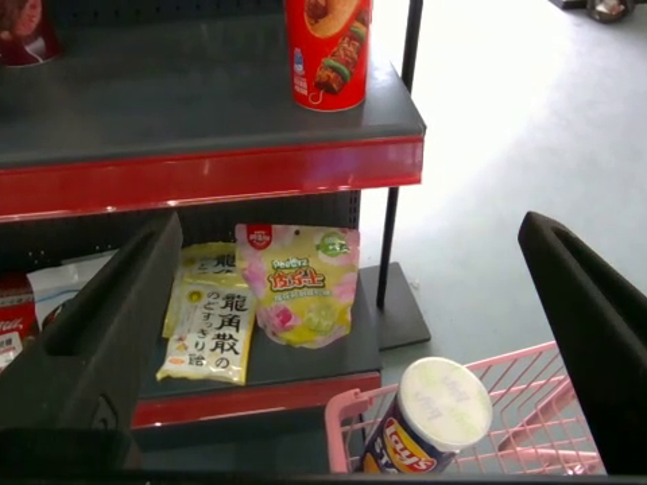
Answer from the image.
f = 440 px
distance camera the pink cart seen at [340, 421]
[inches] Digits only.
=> 16.2
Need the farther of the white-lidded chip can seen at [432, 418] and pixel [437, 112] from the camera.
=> pixel [437, 112]
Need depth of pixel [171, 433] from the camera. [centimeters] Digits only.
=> 99.6
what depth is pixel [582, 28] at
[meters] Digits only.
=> 2.866
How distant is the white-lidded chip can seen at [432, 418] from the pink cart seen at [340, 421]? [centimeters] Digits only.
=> 12.6
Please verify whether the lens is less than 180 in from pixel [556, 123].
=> yep
